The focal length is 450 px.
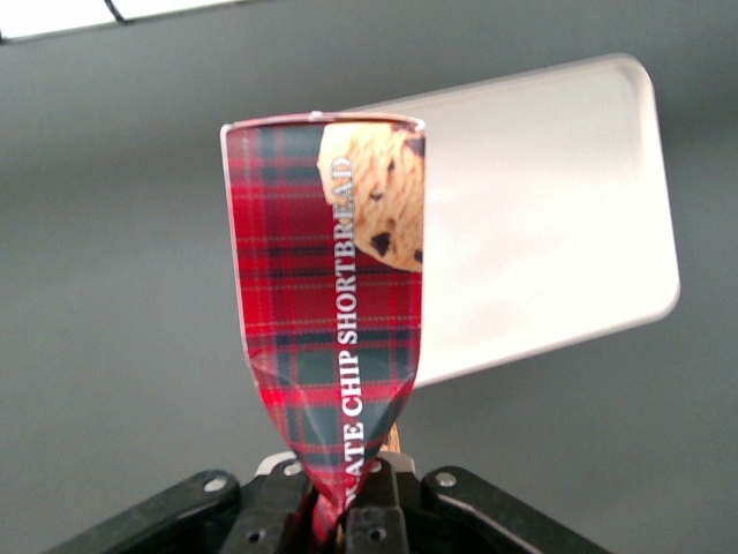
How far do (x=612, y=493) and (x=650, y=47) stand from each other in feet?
1.58

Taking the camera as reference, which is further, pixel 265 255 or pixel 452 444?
pixel 452 444

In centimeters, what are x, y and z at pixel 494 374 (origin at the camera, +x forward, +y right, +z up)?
(47.0, 12.8, -9.6)

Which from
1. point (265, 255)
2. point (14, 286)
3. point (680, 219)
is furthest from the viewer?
point (680, 219)

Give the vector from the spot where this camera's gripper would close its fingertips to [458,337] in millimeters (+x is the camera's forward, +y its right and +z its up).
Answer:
(294, 100, -3)

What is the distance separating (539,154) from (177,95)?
1.146ft

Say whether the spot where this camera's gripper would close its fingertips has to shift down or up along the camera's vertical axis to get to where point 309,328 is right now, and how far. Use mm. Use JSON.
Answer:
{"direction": "up", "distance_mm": 43}

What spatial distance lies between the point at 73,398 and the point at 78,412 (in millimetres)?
15

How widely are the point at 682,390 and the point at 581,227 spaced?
22.6 centimetres

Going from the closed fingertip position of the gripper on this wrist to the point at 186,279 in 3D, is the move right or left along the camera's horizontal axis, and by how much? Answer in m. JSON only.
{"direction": "left", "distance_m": 0.164}

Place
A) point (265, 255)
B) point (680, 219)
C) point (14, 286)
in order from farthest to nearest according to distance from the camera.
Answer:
1. point (680, 219)
2. point (14, 286)
3. point (265, 255)

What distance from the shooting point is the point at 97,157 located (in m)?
0.40

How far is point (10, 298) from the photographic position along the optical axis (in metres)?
0.41

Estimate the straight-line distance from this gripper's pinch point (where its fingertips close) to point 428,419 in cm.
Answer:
32.7

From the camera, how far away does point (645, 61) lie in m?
0.45

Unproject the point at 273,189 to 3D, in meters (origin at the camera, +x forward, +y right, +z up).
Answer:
(0.090, -0.020, 0.019)

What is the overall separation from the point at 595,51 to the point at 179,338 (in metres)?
0.50

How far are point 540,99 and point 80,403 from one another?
1.750 feet

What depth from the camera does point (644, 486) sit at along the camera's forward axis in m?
0.51

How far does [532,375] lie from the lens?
0.48 m

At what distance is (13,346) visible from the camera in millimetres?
410

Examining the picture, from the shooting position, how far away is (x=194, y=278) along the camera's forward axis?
423mm

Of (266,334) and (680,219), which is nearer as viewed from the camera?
(266,334)

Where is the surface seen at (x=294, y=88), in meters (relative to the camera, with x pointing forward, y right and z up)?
(0.416, -0.073, 0.182)

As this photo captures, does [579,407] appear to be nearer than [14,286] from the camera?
No

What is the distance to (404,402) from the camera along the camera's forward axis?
0.334 ft

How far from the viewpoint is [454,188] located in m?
0.44
